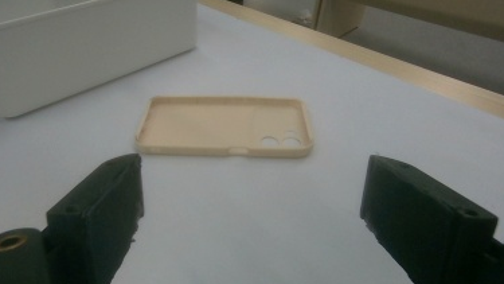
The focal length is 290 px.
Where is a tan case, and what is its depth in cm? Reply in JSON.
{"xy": [223, 124], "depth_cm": 30.1}
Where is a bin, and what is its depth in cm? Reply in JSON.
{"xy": [67, 45], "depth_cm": 30.0}
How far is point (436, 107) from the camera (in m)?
0.32
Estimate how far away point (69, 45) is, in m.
0.30
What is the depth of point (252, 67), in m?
0.38
